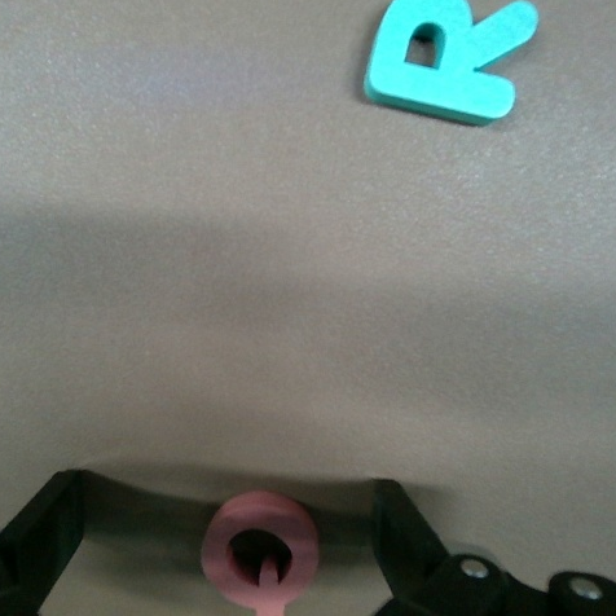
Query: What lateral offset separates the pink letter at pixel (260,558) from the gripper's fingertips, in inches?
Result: 0.4 right
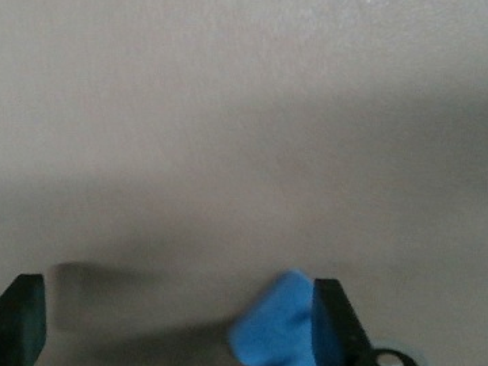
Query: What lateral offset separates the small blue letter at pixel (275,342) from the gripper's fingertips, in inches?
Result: 1.2 right
